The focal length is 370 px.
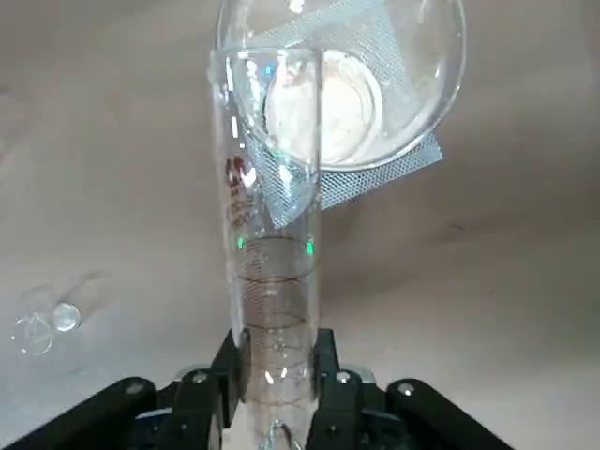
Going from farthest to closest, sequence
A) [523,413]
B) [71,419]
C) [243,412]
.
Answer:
[523,413] → [243,412] → [71,419]

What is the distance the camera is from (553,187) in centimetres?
39.0

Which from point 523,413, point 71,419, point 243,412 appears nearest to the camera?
point 71,419

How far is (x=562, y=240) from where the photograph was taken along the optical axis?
1.300 ft

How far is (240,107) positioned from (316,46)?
16.9 cm

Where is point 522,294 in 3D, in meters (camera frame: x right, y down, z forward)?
(0.246, 0.072, 0.402)

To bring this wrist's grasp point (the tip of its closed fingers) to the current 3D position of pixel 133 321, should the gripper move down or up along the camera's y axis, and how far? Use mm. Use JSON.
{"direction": "down", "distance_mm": 48}

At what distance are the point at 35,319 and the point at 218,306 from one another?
0.199 metres

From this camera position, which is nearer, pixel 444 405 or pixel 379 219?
pixel 444 405

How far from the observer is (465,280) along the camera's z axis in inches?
15.67

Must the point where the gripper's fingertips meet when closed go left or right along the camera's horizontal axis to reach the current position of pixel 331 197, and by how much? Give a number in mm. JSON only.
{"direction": "right", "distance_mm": 29}

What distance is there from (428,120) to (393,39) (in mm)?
61

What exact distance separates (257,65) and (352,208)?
0.291 metres

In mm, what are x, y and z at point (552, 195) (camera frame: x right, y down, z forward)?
(272, -38, 391)

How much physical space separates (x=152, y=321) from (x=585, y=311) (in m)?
0.482

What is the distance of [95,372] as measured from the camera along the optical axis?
1.302 ft

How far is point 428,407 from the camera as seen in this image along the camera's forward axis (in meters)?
0.094

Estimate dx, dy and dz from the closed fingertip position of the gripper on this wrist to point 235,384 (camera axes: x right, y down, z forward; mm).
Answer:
(-15, 4, -28)

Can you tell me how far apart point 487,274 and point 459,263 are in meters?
0.034

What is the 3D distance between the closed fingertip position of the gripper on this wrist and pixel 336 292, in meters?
0.244

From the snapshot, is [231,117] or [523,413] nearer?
[231,117]

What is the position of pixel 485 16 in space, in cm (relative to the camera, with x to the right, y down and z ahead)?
(18.8, -21.9, 36.9)

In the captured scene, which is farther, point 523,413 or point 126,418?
point 523,413

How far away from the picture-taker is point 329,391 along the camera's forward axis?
102mm

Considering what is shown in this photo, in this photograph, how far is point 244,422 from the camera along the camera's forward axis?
0.407 metres

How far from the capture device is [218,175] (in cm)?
37.9

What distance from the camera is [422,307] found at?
1.311 ft
